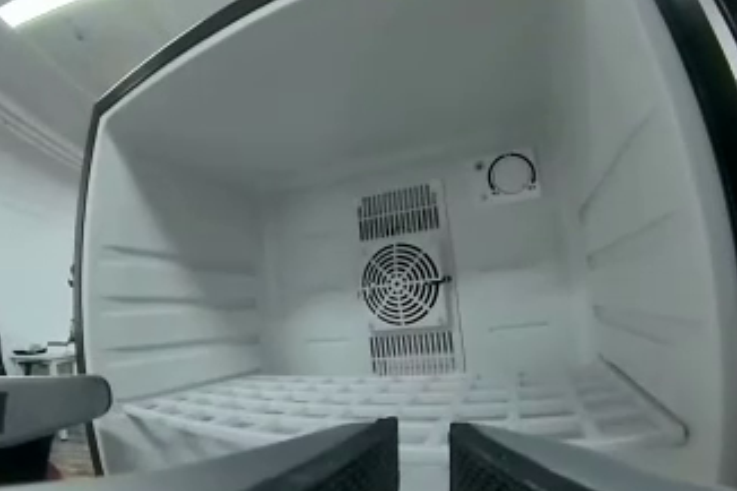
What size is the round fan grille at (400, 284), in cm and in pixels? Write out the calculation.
True size: about 8.0 cm
Opposite edges: (383, 320), (418, 249)
Size in pixels = sqrt((418 - 383)^2 + (320 - 249)^2) = 79 px
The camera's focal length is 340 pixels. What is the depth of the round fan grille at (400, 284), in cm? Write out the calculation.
Depth = focal length * true size / size in pixels = 340 * 8.0 / 79 = 34.4 cm
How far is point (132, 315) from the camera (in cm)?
22.8
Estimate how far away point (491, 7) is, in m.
0.171
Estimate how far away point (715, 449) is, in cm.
8.7
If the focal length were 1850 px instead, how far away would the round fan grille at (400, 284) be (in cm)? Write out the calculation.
Depth = focal length * true size / size in pixels = 1850 * 8.0 / 79 = 187.3 cm
